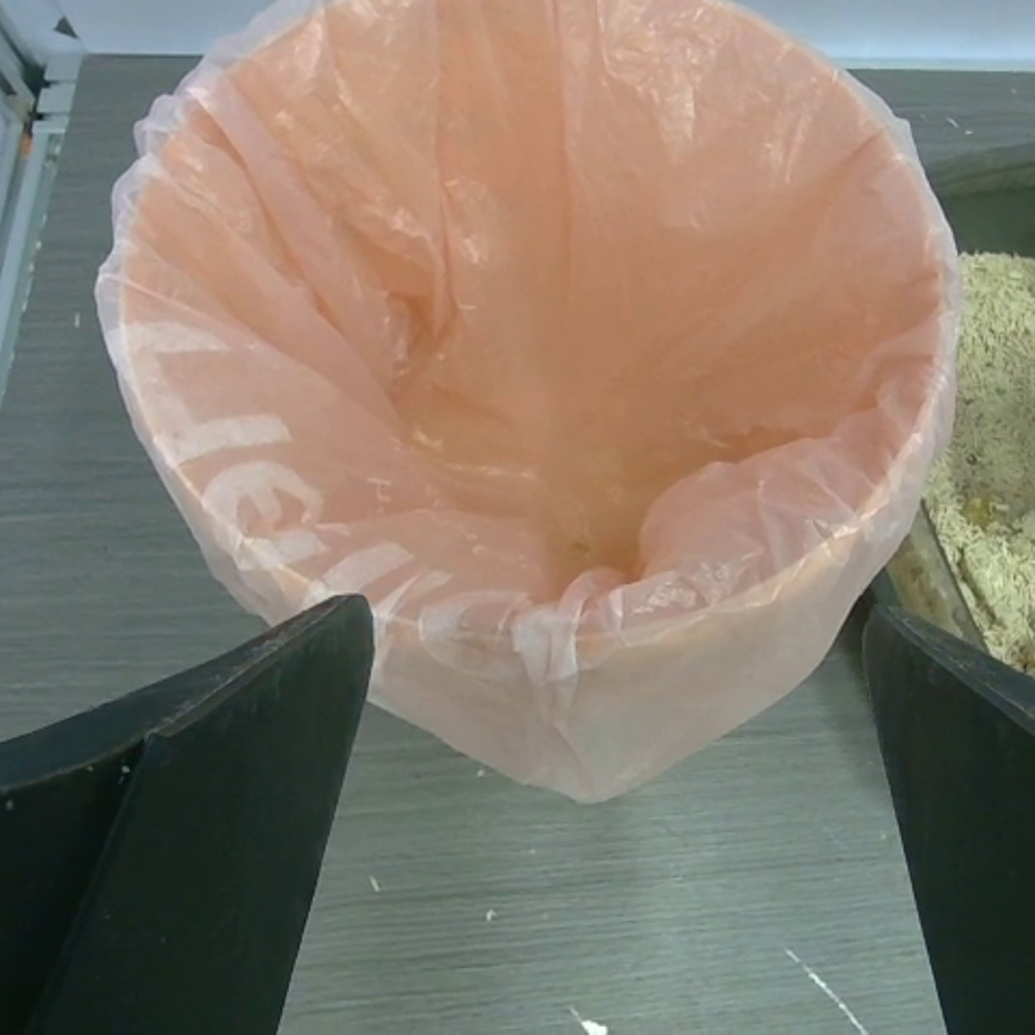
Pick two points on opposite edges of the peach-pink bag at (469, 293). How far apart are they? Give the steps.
Real span ≈ 23.8 cm
Endpoints: (174, 95), (878, 568)
Apparent span = √((878 - 174)² + (568 - 95)²) = 848 px
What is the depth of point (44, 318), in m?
0.491
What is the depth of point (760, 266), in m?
0.300
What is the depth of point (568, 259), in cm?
34.6
